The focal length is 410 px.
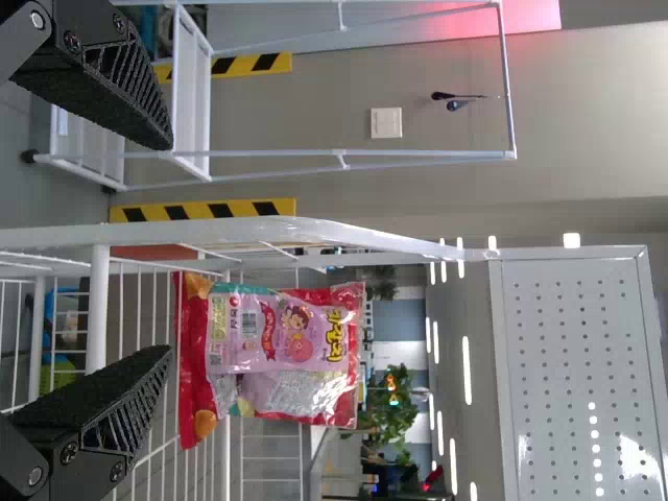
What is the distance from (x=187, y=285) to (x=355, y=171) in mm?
1222

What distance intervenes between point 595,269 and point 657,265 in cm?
220.4

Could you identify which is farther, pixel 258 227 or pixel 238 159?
pixel 238 159

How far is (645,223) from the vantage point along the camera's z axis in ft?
6.191

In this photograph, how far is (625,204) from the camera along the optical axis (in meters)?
1.518

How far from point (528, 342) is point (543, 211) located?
4.170 ft

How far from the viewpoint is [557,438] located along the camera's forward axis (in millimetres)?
479

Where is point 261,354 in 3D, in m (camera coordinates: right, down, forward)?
(-0.074, 0.111, 0.423)

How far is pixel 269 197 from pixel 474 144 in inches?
31.64

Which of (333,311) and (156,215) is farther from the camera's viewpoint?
(156,215)

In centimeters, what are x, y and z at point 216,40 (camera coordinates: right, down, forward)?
(-50.6, -89.6, 176.7)

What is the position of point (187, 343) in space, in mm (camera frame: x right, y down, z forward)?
(-146, 98, 411)

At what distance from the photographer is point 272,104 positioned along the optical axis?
5.450 feet

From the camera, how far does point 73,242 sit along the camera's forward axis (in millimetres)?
295

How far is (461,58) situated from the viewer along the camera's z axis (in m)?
1.590

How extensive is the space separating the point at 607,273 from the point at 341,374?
34.7 centimetres

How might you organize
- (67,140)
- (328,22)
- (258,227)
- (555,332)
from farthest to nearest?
(328,22) > (67,140) > (555,332) > (258,227)

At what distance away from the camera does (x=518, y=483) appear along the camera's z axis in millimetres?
477

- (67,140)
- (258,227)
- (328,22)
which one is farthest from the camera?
(328,22)

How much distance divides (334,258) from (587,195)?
4.270 feet

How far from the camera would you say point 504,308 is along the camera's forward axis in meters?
0.503

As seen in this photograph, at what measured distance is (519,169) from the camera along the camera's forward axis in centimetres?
149.4
